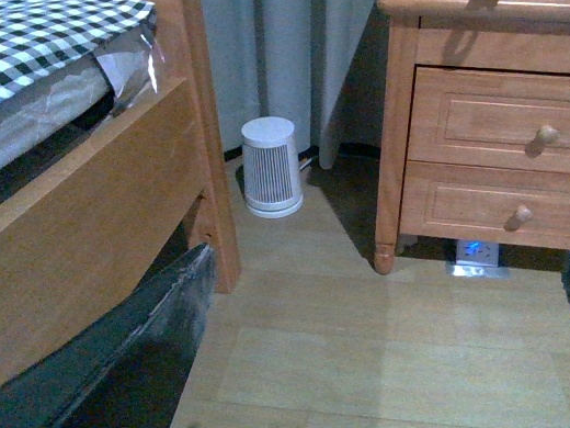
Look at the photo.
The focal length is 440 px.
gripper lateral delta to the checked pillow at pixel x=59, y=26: 26.6 centimetres to the left
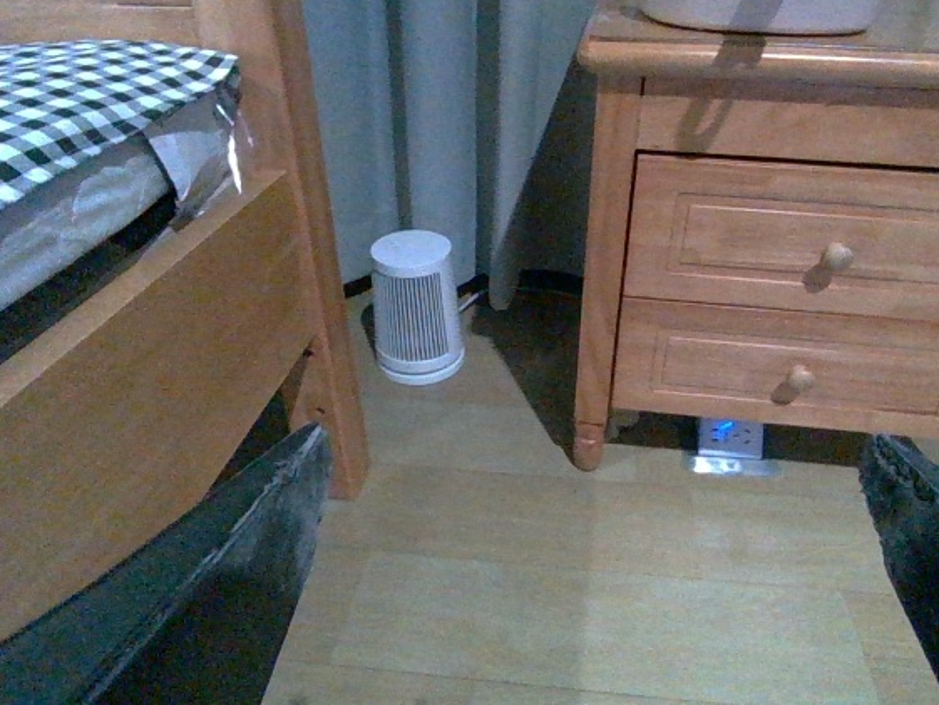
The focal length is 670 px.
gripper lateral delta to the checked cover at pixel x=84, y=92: 26.7 centimetres to the left
